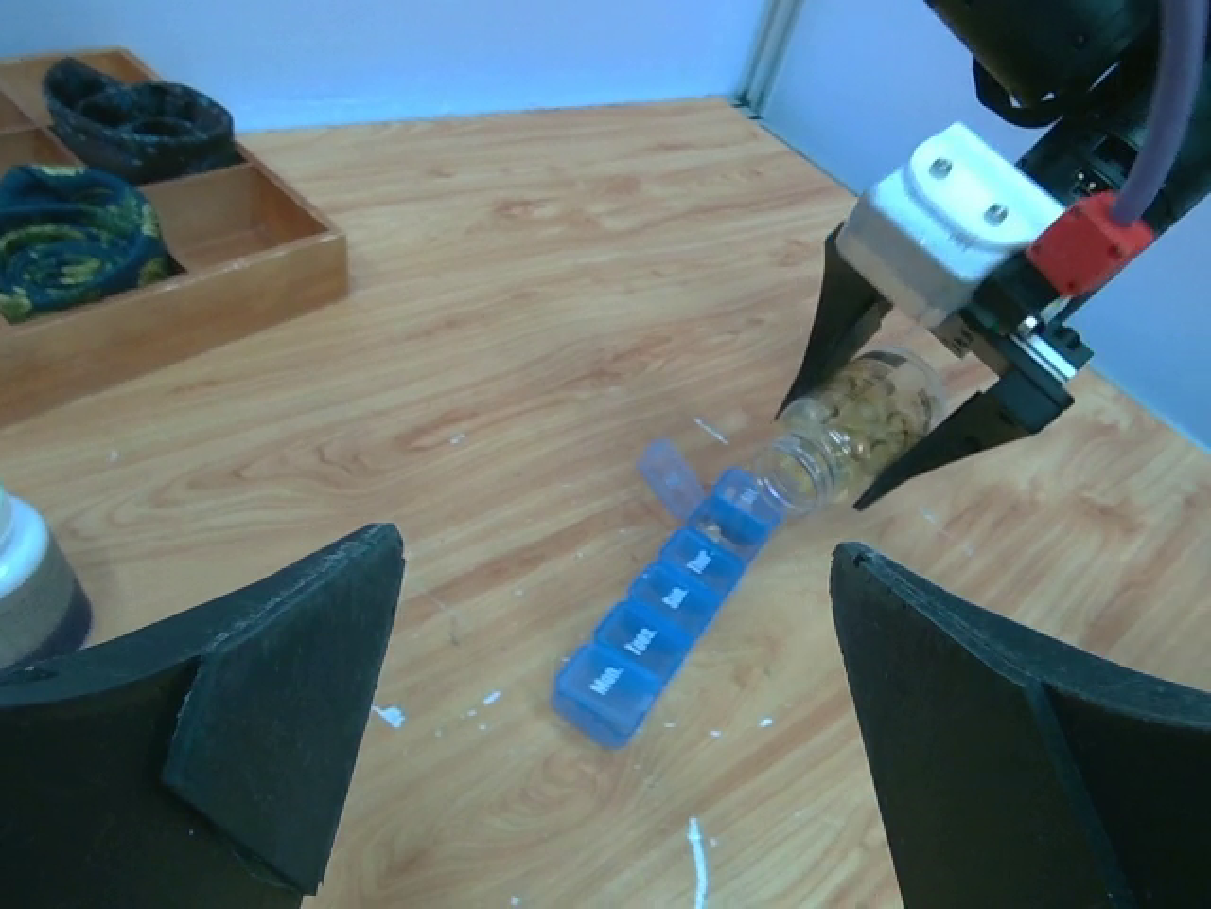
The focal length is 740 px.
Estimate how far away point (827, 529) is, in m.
0.429
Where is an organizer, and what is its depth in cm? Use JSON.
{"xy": [608, 690], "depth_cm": 30.1}
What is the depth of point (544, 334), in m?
0.488
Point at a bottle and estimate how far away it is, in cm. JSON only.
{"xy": [867, 415], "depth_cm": 31.9}
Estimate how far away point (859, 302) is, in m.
0.284
